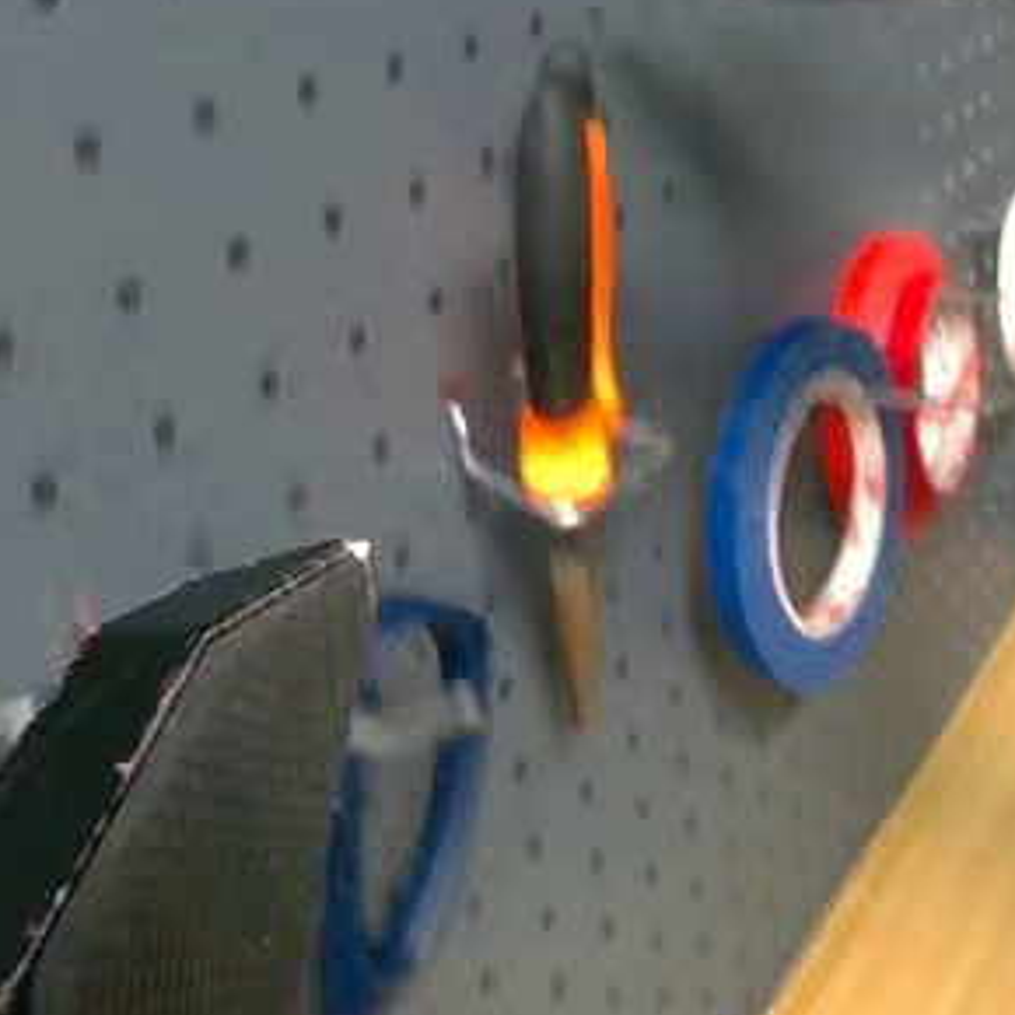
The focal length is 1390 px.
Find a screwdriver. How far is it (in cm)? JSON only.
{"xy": [565, 201], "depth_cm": 28.4}
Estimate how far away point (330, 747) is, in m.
0.097
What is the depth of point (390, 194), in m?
0.284
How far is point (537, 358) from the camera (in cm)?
29.3
